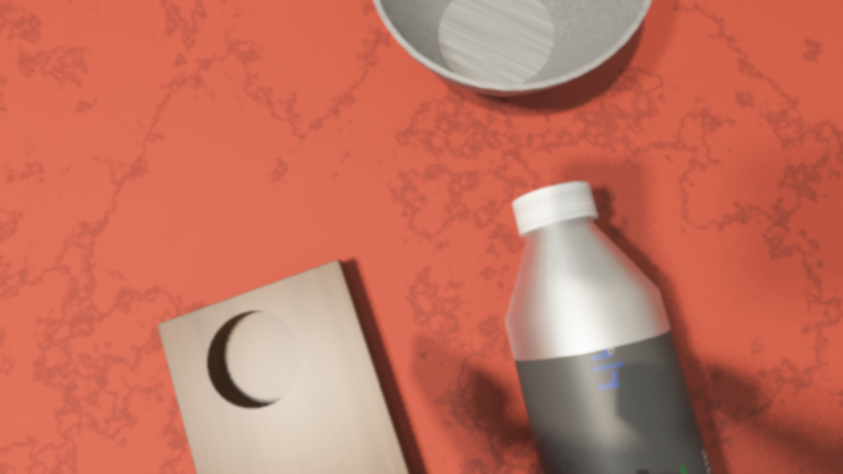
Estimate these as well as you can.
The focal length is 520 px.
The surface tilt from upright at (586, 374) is 68°.
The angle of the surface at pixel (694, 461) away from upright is 52°.
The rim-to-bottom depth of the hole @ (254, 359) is 0.5 inches.
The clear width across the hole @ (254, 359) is 1.5 inches.
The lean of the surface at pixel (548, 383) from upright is 41°.
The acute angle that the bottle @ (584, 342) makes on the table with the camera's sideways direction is 78°.
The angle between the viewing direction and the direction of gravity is 10°.
